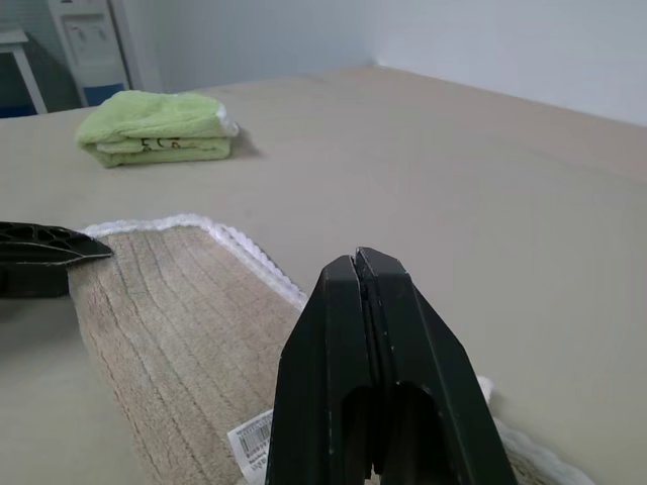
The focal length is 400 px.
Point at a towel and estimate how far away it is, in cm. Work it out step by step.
Pixel: (137, 126)
Edge pixels: (77, 132), (230, 120)
Size in pixels = sqrt((230 - 77)^2 + (132 - 120)^2) = 153 px
Physical size: about 15.7 cm
Depth = focal length * physical size / size in pixels = 400 * 15.7 / 153 = 41.0 cm
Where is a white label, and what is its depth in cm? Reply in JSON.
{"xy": [250, 439], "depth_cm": 16.3}
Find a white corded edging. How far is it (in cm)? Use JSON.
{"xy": [241, 247], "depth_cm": 28.4}
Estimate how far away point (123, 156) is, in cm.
42.7
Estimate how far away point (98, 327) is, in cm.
22.1
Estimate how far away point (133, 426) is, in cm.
17.3
